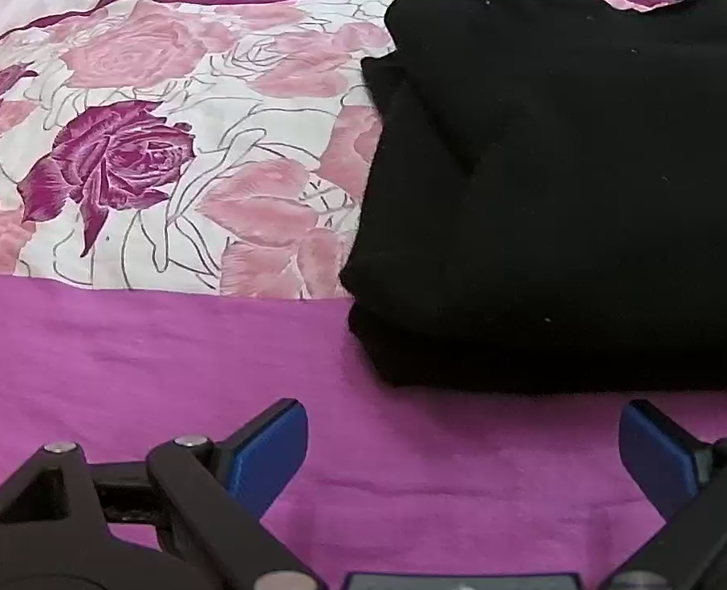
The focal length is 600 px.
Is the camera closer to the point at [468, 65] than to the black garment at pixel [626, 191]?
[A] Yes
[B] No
[B]
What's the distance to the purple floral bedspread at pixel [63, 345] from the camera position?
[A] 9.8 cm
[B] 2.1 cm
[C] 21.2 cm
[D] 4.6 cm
[C]
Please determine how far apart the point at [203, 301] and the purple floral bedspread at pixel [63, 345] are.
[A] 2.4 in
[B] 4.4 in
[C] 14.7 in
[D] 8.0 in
[A]
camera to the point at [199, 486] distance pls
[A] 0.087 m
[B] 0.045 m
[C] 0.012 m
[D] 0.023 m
[A]
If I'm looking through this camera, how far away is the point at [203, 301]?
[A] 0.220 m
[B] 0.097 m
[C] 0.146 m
[A]
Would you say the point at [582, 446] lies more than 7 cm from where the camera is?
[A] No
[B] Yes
[B]
